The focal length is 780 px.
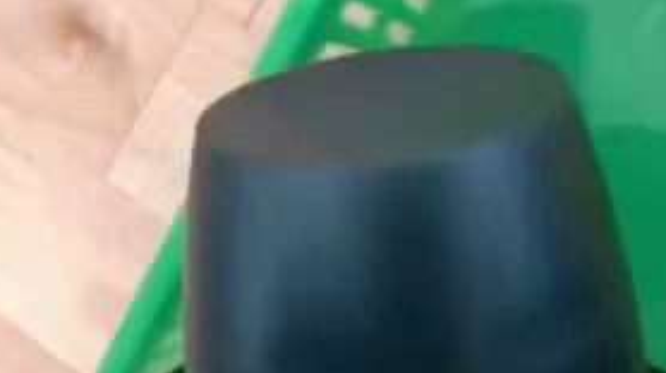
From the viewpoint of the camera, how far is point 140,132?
0.180 m

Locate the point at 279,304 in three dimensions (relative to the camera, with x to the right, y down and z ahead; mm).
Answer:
(-5, 11, 70)

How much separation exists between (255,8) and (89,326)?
0.088m

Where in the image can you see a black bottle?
(410,285)

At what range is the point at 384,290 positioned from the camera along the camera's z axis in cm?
6.6

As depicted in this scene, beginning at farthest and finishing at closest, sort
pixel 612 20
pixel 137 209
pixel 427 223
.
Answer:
1. pixel 137 209
2. pixel 612 20
3. pixel 427 223

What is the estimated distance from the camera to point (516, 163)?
6.8 cm

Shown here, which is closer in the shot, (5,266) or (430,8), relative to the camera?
(430,8)

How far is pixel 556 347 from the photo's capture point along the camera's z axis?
6.9 cm

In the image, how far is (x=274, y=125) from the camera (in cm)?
7.9

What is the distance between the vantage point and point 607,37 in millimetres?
157

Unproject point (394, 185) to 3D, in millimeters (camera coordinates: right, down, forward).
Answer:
(5, 0, 66)

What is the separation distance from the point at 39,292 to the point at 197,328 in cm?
13.0

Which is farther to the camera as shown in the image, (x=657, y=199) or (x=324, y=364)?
(x=657, y=199)

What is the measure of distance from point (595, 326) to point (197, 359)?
3.9 cm

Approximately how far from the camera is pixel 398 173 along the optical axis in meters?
0.066

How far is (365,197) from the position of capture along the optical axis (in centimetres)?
6.6
